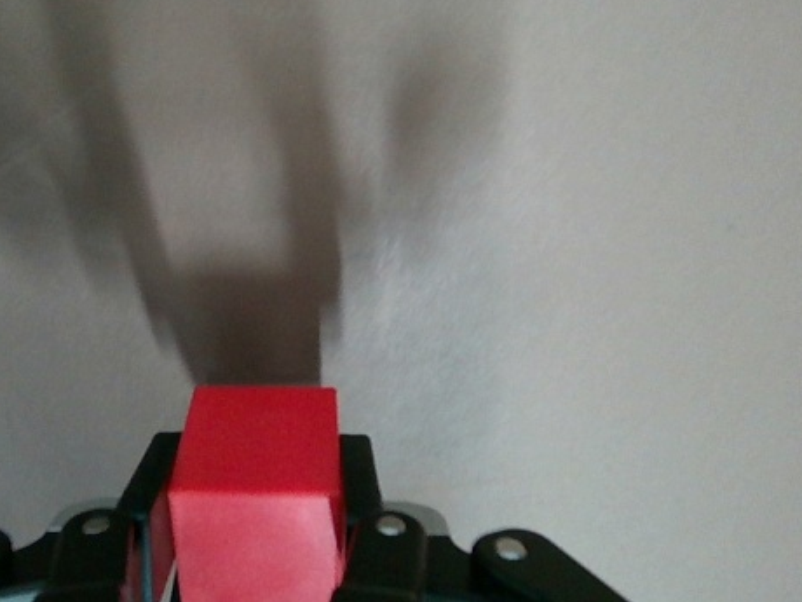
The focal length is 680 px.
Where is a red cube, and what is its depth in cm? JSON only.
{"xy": [257, 501], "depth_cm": 12.8}
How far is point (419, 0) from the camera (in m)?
0.139
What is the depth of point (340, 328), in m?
0.181
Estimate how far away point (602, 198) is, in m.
0.160
